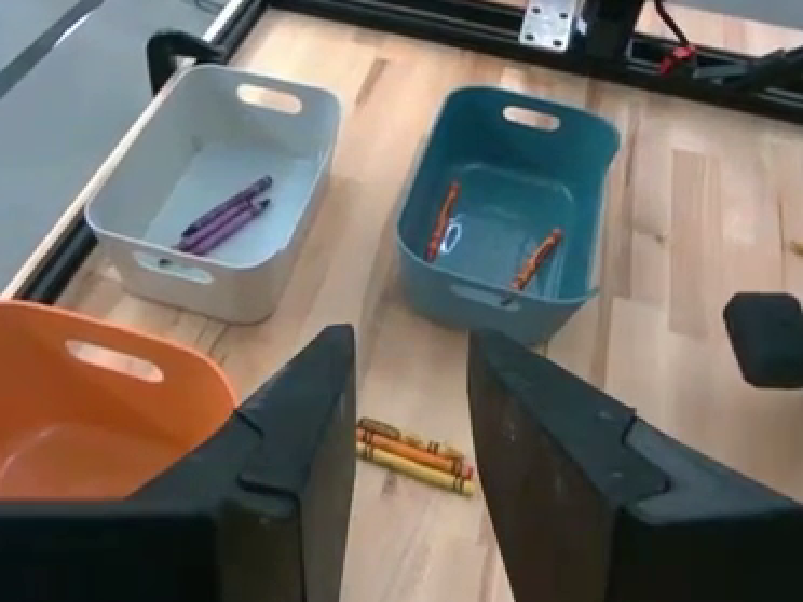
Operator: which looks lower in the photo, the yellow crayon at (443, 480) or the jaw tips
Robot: The yellow crayon at (443, 480)
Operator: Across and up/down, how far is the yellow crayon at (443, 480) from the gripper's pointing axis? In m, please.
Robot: Right by 0.047 meters and down by 0.243 meters
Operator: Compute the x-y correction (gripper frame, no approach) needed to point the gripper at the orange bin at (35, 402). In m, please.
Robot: Left by 0.208 meters and down by 0.191 meters
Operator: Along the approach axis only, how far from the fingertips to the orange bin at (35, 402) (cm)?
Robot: Around 27.5 centimeters
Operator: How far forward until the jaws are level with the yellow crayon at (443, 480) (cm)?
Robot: Around 26.8 centimeters
